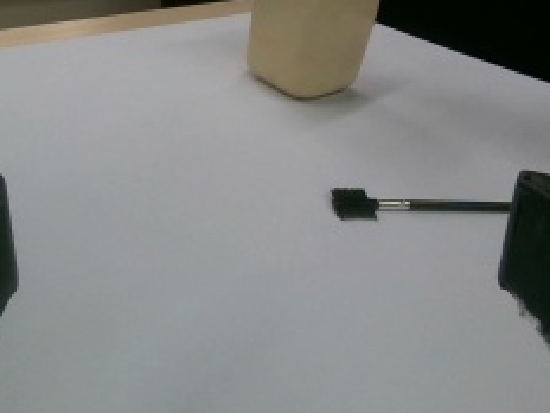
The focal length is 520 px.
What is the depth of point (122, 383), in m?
0.192
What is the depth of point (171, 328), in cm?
21.7
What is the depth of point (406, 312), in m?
0.243
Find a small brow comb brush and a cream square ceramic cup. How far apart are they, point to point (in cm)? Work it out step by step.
Small brow comb brush: at (354, 205), depth ≈ 30.6 cm
Cream square ceramic cup: at (316, 5), depth ≈ 38.5 cm
Difference across the image ≈ 14.3 cm
Depth difference = 38.5 - 30.6 = 7.9 cm
Distance = √(difference across the image² + depth difference²) = √(14.3² + 7.9²) = 16.3 cm
